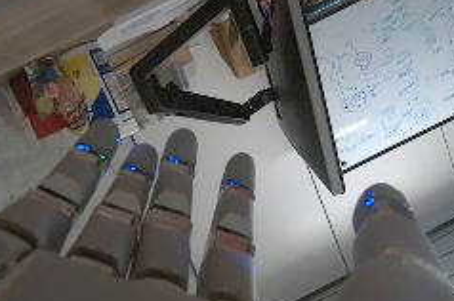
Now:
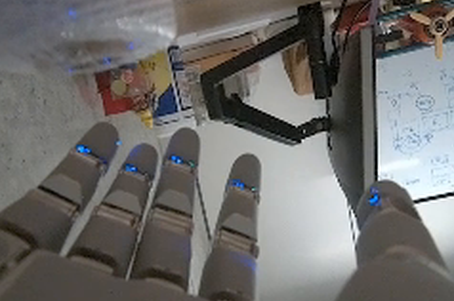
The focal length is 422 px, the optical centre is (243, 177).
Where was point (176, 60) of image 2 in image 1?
[101, 62]
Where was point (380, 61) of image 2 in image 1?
[313, 27]
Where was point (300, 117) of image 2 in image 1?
[244, 94]
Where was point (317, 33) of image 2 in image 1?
out of view
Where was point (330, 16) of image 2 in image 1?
out of view
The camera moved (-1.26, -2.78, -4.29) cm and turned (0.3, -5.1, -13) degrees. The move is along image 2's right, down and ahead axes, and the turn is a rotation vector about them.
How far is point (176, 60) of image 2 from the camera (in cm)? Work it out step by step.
Match in image 1: (101, 62)
Lens distortion: small, but non-square pixels can throw off triangulation
Depth: about 103.8 cm
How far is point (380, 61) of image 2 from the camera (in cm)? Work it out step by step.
Match in image 1: (313, 27)
Lens distortion: small, but non-square pixels can throw off triangulation
Depth: about 217.3 cm
